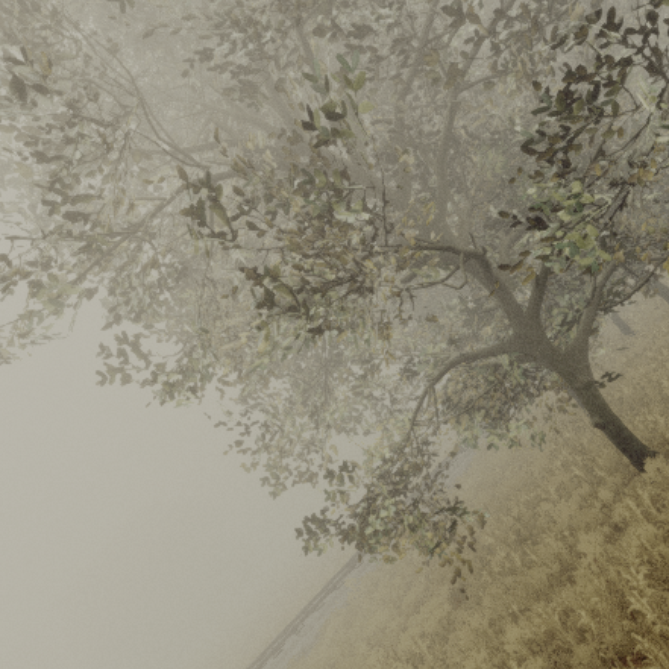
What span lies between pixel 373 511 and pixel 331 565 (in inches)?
839

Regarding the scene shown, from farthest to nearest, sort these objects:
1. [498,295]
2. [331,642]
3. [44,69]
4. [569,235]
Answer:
[331,642] → [498,295] → [569,235] → [44,69]

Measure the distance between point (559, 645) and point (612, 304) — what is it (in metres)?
5.59

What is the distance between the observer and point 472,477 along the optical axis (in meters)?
19.1

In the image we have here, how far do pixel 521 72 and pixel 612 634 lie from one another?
25.3 feet

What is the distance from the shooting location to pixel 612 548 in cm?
688

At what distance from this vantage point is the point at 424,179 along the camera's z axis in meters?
10.0

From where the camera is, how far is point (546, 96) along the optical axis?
4765mm

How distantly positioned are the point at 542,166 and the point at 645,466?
17.9 ft

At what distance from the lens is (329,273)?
595 centimetres

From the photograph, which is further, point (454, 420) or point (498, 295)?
point (454, 420)

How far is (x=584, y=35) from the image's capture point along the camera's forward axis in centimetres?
453

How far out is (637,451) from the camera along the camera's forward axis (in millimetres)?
7961

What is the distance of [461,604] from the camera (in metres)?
10.3

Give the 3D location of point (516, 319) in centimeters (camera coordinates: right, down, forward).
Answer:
(338, -28, 875)

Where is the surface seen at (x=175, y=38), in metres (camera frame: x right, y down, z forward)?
(-3.32, -6.23, 10.59)

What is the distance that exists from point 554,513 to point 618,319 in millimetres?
12100

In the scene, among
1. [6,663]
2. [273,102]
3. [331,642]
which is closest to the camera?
[273,102]

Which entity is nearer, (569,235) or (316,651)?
(569,235)

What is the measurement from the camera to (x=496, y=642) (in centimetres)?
714

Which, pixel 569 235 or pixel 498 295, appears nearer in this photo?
pixel 569 235
